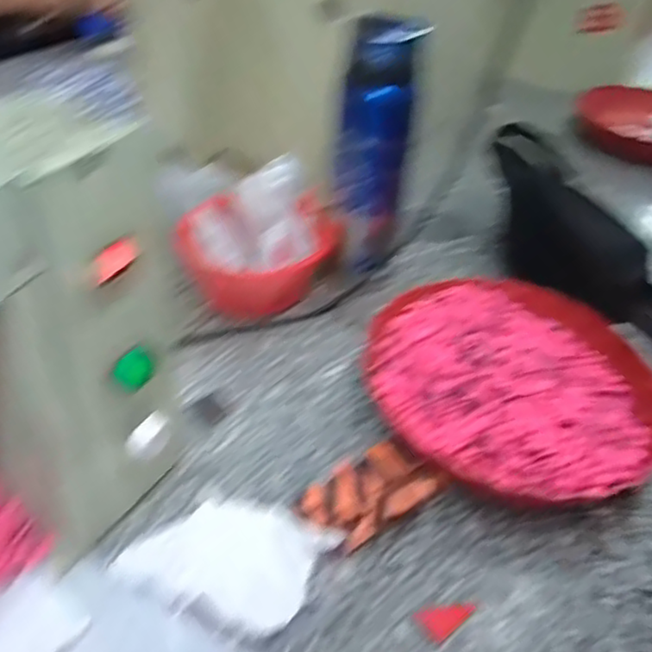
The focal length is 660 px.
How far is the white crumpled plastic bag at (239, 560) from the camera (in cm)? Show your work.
Endpoints: (131, 544), (289, 625)
Physical size ≈ 12.3 cm
Apparent size = √((289 − 131)² + (625 − 544)²) = 178 px
Distance = focal length × physical size / apparent size = 660 × 12.3 / 178 = 45.6 cm
